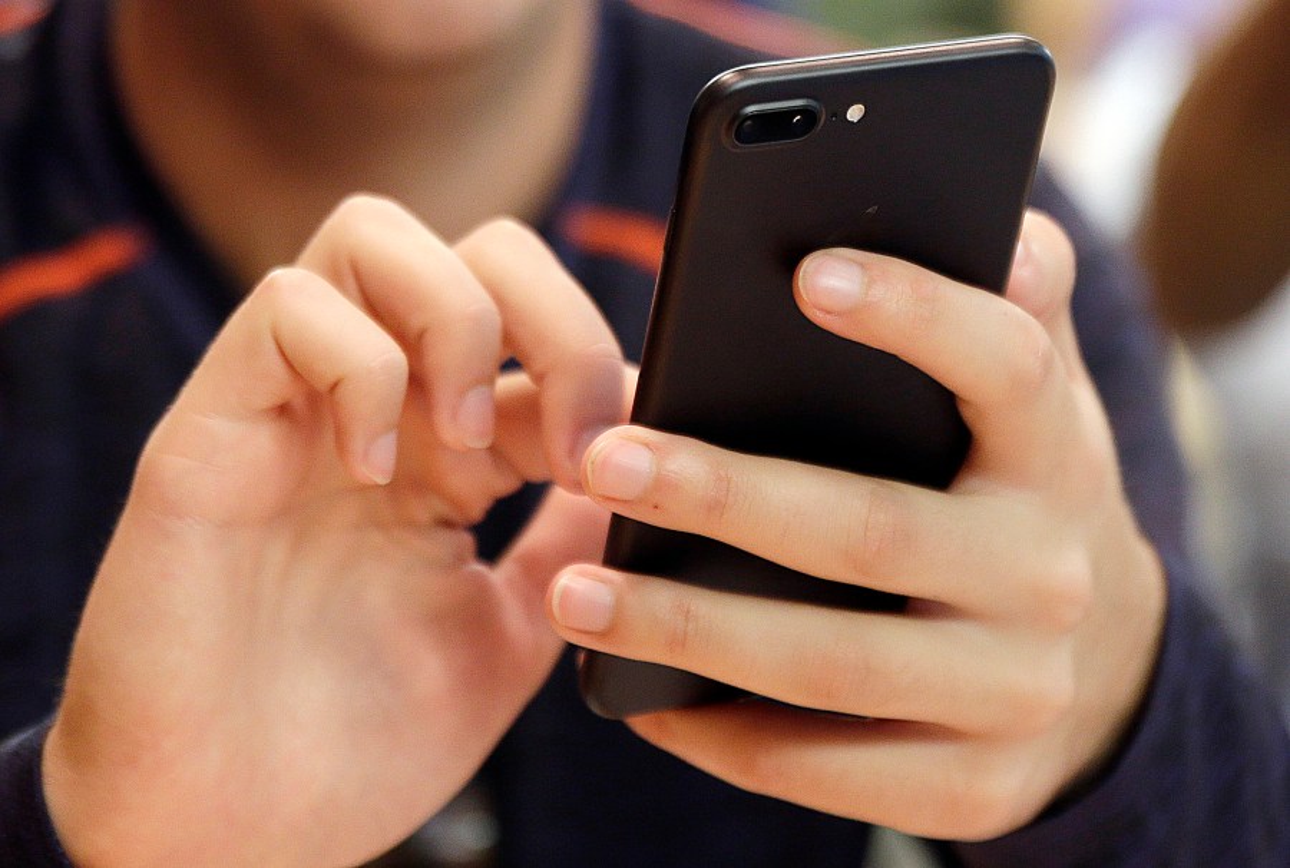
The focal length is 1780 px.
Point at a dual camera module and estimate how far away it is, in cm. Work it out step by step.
Location: (784, 122)
Opposite edges: (734, 131), (863, 109)
Size in pixels = √((863 − 734)² + (131 − 109)²) = 131 px
Actual size ≈ 2.8 cm
Depth = focal length × actual size / size in pixels = 1780 × 2.8 / 131 = 38.0 cm
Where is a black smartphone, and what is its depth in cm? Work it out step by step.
Location: (746, 317)
Opposite edges: (625, 712), (946, 42)
Size in pixels = √((946 − 625)² + (712 − 42)²) = 743 px
Actual size ≈ 16.6 cm
Depth = focal length × actual size / size in pixels = 1780 × 16.6 / 743 = 39.8 cm
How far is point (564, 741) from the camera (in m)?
0.588
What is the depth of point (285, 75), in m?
0.578
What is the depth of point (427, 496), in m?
0.455
